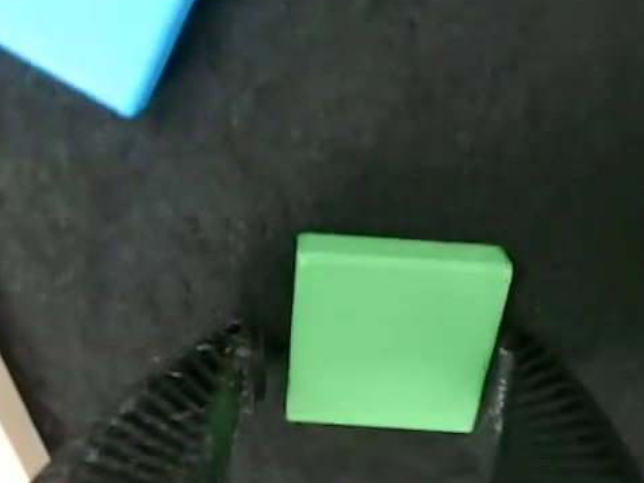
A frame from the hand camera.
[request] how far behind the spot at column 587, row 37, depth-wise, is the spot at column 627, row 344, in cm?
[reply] 2.5 cm
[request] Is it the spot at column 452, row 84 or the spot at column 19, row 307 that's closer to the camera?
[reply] the spot at column 452, row 84
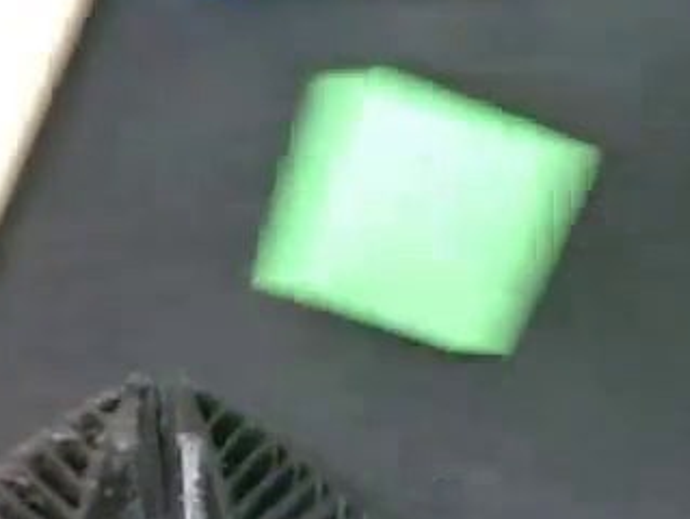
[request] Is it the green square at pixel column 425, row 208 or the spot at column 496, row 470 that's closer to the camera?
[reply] the green square at pixel column 425, row 208
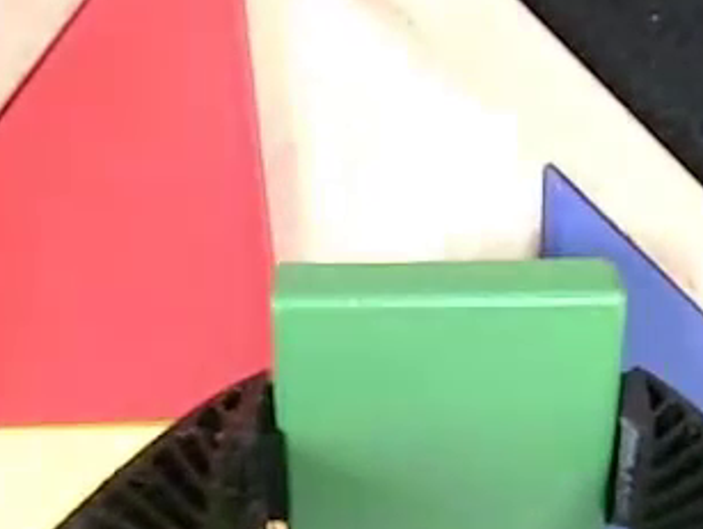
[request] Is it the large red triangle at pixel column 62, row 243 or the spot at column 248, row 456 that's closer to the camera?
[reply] the spot at column 248, row 456
